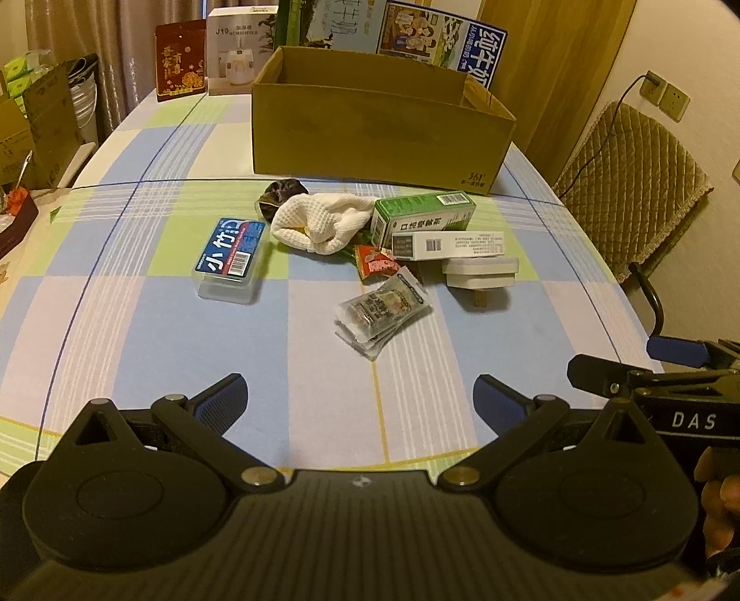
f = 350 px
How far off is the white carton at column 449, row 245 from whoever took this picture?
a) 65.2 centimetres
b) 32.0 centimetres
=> b) 32.0 centimetres
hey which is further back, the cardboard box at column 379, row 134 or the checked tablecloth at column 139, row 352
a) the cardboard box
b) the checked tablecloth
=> a) the cardboard box
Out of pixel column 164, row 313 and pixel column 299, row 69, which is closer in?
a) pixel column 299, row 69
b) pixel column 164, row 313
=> b) pixel column 164, row 313
